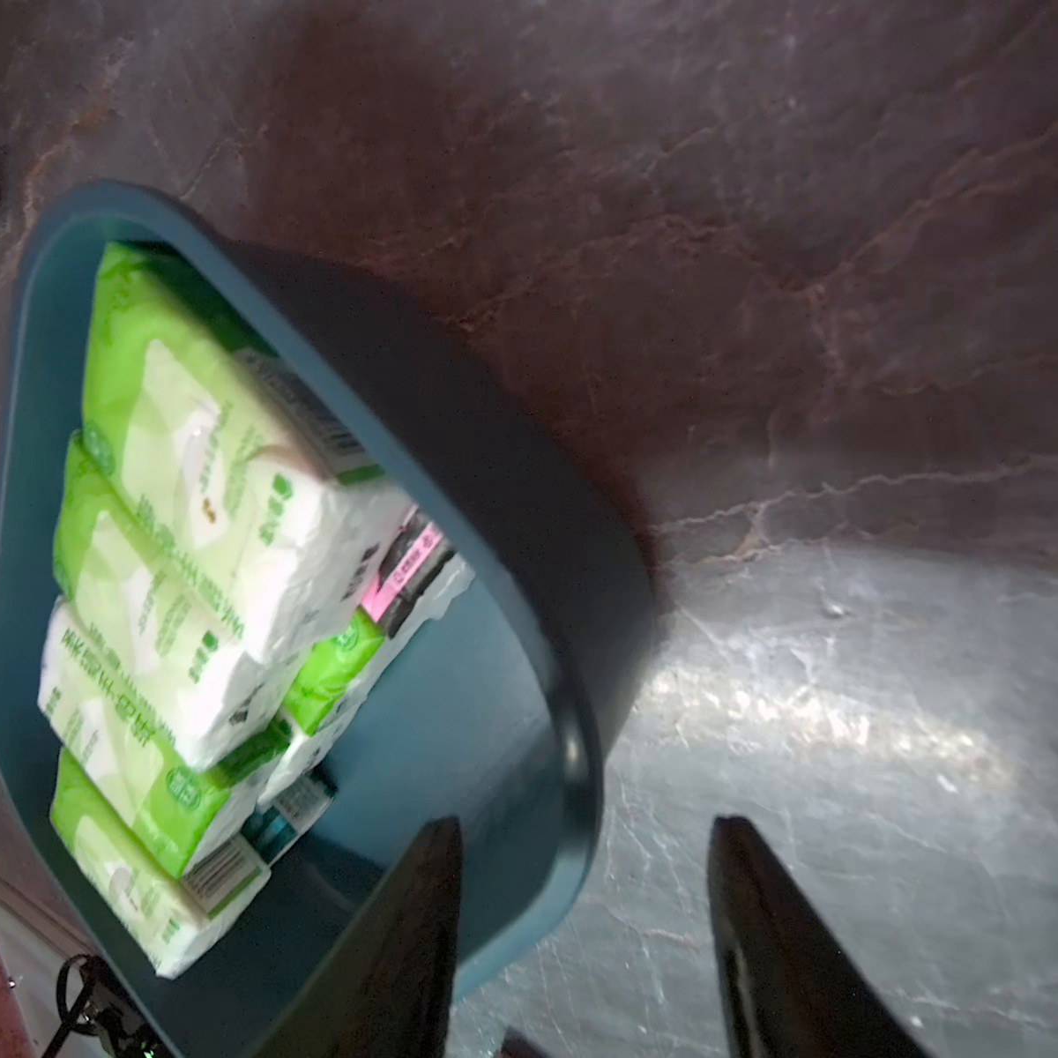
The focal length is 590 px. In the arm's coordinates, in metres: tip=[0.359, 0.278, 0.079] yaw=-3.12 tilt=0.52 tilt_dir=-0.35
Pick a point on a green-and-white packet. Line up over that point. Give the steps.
Green-and-white packet: pixel (178, 916)
Where the gripper would land: (580, 855)
Error right in the picture ≈ -0.141 m
Error up in the picture ≈ -0.089 m
Picture right, in the arm's axes = (cos(yaw), sin(yaw)) = (cos(-3.12), sin(-3.12)) = (-1.000, -0.022)
Picture up, in the arm's axes = (-sin(yaw), cos(yaw)) = (0.022, -1.000)
Move = error right * picture right + error up * picture up = -0.141 * (-1.000, -0.022) + (-0.089) * (0.022, -1.000) = (0.139, 0.092) m
New position = tip + move = (0.359, 0.278) + (0.139, 0.092) = (0.498, 0.370) m
Distance to move = sqrt(0.139^2 + 0.092^2) = 0.167 m
Lined up before the move (within 0.02 m)? 0.167 >= 0.02, so no
